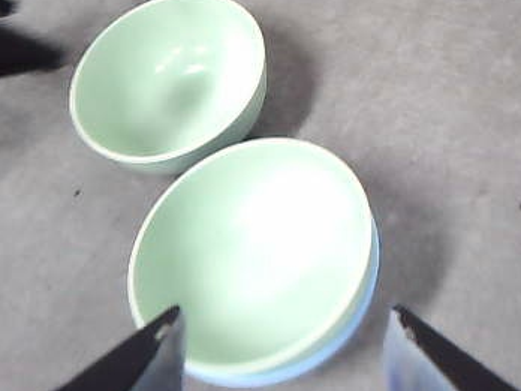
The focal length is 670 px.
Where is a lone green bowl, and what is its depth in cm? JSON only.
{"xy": [168, 77], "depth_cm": 50.2}
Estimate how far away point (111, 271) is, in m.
0.451
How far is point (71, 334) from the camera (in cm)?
43.5
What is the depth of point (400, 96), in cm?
45.6
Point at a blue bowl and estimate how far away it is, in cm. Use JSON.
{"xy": [315, 357], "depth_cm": 32.8}
